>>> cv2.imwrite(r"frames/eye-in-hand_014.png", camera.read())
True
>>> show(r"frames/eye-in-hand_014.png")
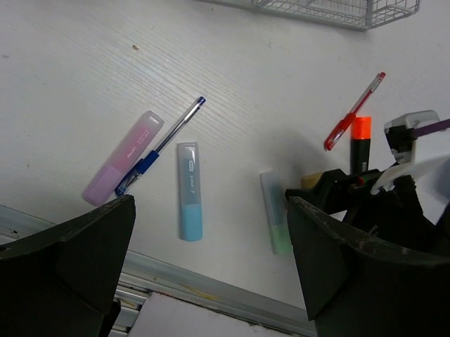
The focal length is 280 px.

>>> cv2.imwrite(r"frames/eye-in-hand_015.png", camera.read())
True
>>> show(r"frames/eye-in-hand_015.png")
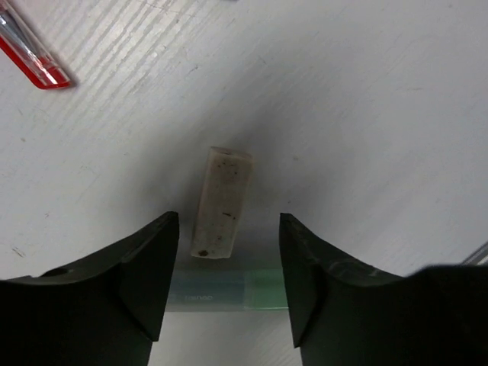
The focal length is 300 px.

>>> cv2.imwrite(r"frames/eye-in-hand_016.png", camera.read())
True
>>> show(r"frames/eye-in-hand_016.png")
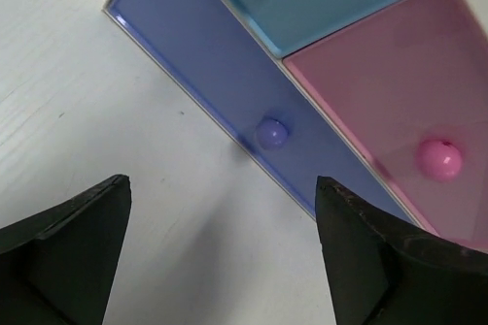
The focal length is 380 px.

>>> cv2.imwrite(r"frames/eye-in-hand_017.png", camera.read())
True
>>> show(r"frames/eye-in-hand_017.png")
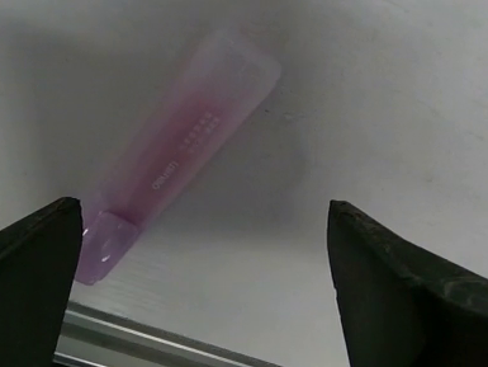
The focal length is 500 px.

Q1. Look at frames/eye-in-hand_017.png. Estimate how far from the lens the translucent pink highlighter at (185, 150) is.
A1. It's about 15.4 cm away.

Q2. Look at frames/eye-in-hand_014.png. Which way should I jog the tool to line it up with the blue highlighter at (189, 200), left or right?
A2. Left, I think.

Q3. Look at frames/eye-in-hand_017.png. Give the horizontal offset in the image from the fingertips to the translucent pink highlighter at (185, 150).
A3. 0.5 cm to the left.

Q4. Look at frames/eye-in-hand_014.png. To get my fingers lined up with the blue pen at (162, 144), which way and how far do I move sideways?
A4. About 6.1 cm to the left, I think.

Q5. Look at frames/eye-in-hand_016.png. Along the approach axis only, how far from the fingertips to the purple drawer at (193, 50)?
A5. 8.5 cm from the fingertips.

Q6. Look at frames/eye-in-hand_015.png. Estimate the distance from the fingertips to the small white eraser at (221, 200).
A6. The fingertips are 1.4 cm from the small white eraser at (221, 200).

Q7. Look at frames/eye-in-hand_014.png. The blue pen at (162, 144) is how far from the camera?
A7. About 31.4 cm.

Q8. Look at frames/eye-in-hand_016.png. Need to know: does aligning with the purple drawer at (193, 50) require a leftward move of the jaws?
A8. yes

